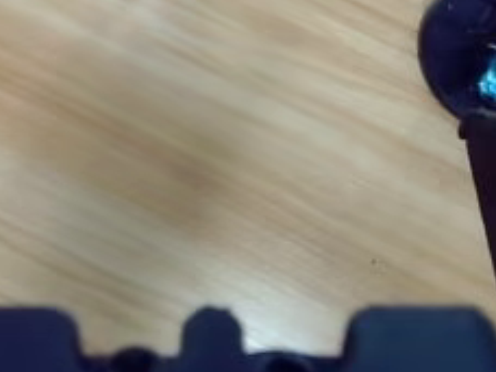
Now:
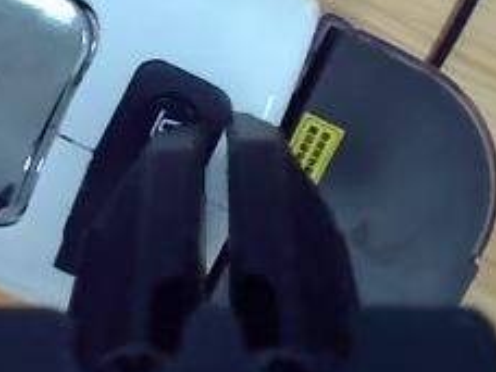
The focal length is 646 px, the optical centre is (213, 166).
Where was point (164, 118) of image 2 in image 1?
out of view
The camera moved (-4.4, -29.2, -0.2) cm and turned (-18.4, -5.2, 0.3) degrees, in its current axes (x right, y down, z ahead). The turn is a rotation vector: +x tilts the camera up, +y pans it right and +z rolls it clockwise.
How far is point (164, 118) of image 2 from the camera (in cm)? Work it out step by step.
In image 1: out of view, so can't triangulate
Estimated depth ≈ 12.5 cm
